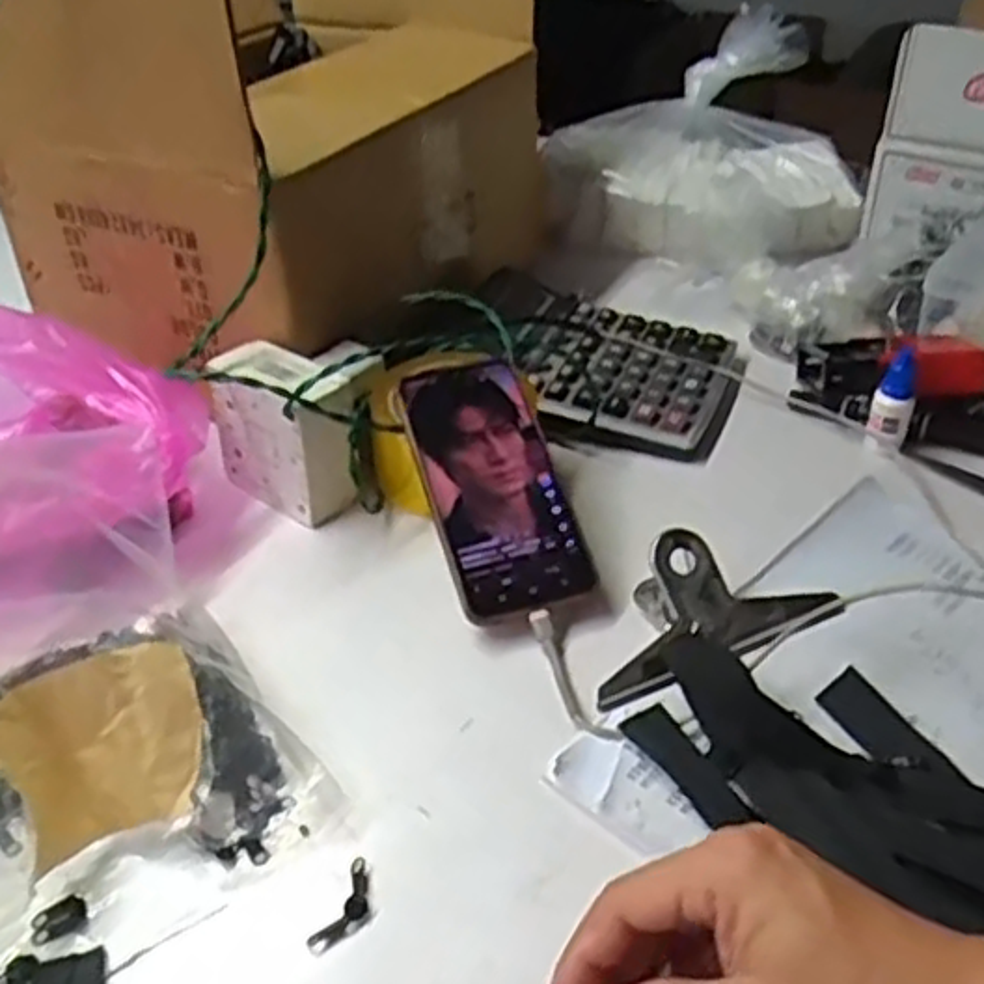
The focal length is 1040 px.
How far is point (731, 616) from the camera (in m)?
0.520
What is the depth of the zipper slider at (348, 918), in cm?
43.0
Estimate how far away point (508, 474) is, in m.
0.584
